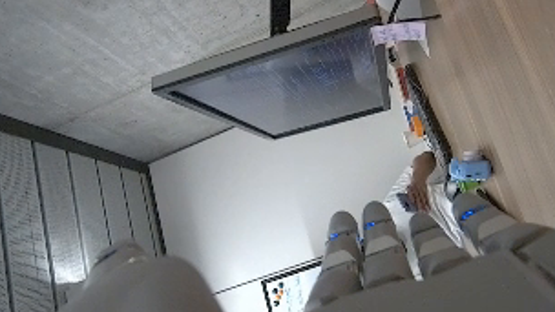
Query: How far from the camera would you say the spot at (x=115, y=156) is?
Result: approximately 248 cm
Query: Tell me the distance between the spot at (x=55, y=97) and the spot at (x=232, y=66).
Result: approximately 152 cm
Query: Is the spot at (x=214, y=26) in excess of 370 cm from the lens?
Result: nope
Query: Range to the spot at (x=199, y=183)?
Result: approximately 262 cm
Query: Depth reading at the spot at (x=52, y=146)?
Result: approximately 205 cm
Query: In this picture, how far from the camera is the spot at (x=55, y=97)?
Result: approximately 184 cm
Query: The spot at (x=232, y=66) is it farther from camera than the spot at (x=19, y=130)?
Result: nope
